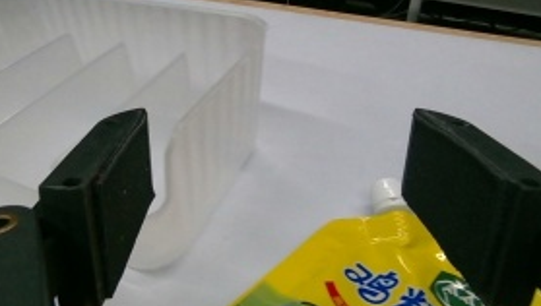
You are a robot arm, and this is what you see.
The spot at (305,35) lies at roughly 17 in from the camera.
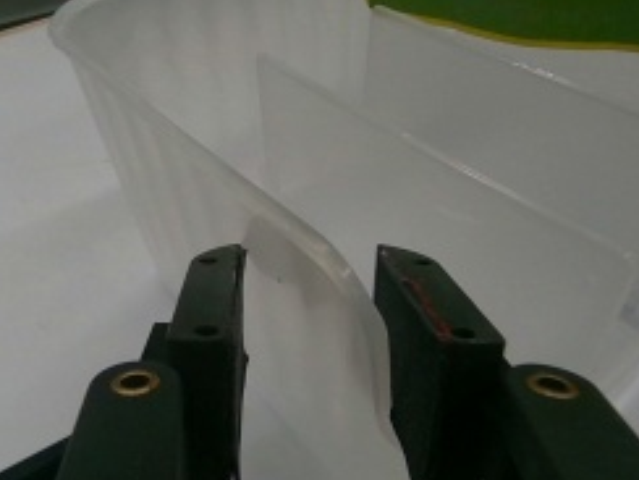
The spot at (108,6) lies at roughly 6 in from the camera.
